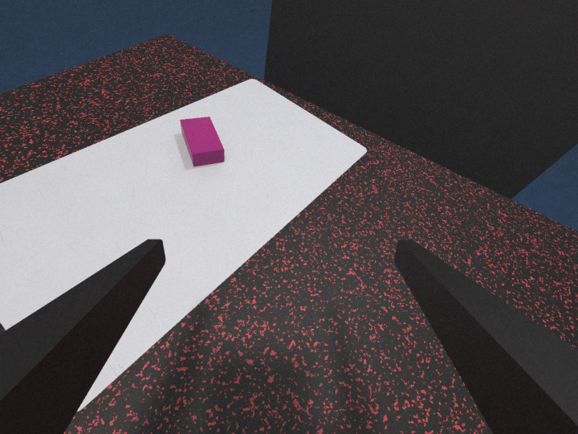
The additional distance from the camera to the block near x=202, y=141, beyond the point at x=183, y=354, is 101 millimetres.
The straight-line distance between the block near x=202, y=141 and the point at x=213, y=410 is 233 millimetres.
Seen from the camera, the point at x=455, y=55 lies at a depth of 571 millimetres.
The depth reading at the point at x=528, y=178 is 647 millimetres.
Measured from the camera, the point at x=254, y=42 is 2145 millimetres away.
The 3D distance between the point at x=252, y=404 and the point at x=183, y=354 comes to 56 millimetres.
